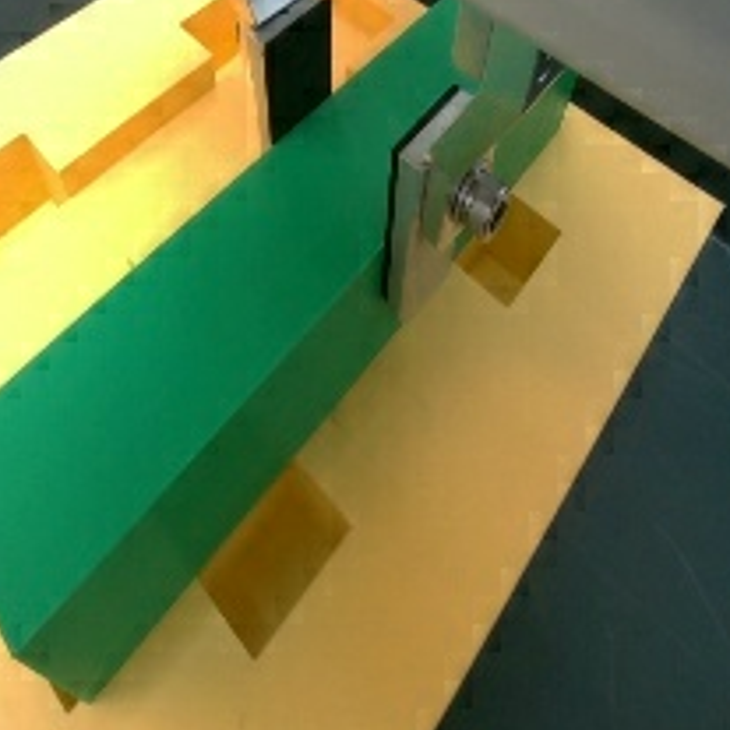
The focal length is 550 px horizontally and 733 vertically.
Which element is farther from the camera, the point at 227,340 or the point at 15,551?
the point at 227,340

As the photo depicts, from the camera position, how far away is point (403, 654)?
0.125 m

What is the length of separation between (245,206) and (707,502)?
0.183m

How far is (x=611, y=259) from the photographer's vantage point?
0.179 meters

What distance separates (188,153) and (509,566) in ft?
0.502

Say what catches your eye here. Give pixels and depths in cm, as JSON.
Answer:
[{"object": "bar", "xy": [185, 421], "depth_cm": 10.3}]

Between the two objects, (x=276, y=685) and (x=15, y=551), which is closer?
(x=15, y=551)

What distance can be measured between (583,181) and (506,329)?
0.195ft

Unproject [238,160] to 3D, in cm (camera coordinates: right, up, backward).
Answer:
(-4.7, 5.7, -20.0)

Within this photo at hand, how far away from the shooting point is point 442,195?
111 mm

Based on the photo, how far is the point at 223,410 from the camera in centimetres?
10.5

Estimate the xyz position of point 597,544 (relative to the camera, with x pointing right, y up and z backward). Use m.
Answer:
(0.080, -0.046, -0.197)

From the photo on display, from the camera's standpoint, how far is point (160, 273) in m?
0.117

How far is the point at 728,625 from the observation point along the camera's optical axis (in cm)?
19.0

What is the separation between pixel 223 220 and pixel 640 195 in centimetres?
14.4

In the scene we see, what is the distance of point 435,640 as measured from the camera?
0.416 feet

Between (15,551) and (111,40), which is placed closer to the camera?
(15,551)

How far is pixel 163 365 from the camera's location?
0.108m
